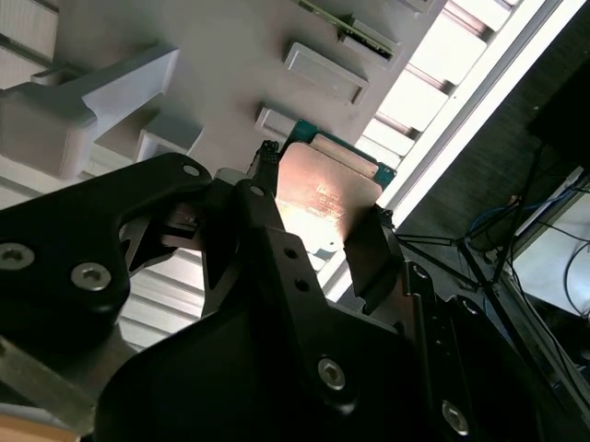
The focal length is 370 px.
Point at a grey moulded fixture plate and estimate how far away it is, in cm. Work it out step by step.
Location: (338, 82)
Endpoints: (288, 54), (363, 96)
Size in the image = sqrt((363 - 288)**2 + (96 - 54)**2) = 86 px
True size ~ 5.8 cm
Distance = focal length * true size / size in the image = 370 * 5.8 / 86 = 25.0 cm
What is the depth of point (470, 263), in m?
1.128
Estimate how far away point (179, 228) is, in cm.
10.5
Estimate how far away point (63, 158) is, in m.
0.139
